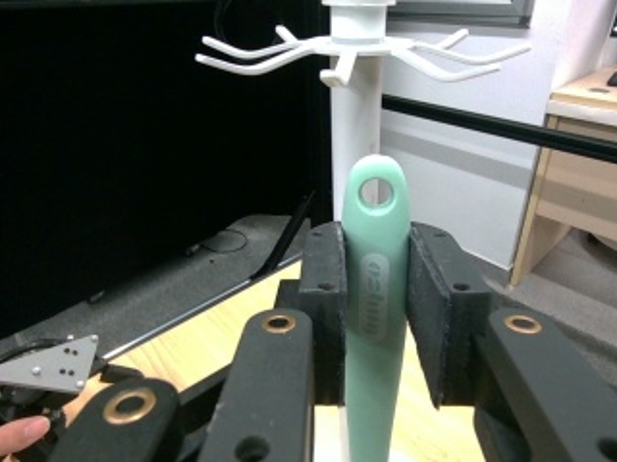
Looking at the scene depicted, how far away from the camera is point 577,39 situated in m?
1.210

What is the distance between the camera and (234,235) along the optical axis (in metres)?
1.951

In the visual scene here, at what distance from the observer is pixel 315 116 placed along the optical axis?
4.983ft

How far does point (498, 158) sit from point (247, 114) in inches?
36.59

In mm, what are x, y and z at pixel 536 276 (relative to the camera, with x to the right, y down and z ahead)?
(942, 187, 1656)

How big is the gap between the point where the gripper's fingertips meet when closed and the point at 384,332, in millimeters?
25

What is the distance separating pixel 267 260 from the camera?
174.3cm

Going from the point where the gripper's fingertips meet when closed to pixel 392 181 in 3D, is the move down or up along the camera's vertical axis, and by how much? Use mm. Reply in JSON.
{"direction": "up", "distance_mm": 18}

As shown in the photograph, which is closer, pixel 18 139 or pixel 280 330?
pixel 280 330

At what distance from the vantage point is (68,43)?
112.3cm

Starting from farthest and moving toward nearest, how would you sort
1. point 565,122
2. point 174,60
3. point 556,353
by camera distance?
1. point 174,60
2. point 565,122
3. point 556,353

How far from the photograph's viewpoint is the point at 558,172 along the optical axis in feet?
4.315

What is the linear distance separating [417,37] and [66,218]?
130.9 cm

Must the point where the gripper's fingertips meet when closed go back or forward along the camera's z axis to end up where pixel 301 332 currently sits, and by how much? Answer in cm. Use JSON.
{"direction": "back", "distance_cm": 4.4}

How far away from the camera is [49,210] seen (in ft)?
4.105

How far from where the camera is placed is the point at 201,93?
1.444 m

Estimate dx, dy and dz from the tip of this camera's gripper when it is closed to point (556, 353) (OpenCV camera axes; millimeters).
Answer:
(19, 11, -53)

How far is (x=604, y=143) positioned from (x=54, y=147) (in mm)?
1396

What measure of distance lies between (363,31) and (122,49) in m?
1.289

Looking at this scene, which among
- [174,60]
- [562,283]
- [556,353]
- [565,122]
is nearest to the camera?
[556,353]

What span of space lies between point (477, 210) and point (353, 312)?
1.571m

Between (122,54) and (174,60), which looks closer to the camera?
(122,54)

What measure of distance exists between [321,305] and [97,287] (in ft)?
5.112

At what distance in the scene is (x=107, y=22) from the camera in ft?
3.815

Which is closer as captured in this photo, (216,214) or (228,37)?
(228,37)

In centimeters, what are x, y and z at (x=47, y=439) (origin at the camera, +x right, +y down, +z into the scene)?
(-22.7, 18.3, 38.0)

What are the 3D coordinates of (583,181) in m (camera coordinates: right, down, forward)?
(0.876, -0.157, 1.268)
